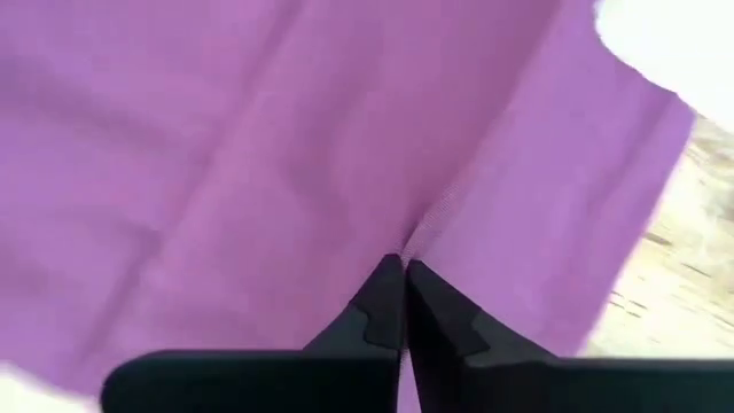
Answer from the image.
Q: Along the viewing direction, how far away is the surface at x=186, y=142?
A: 135 mm
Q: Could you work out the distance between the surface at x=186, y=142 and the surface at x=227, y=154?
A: 16 mm
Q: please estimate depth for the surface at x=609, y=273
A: 159 mm
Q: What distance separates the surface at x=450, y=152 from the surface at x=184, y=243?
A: 106 mm
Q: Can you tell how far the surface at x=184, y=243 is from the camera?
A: 134 mm
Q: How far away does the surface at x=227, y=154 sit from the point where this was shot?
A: 135 mm
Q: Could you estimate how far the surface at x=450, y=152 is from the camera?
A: 146 mm
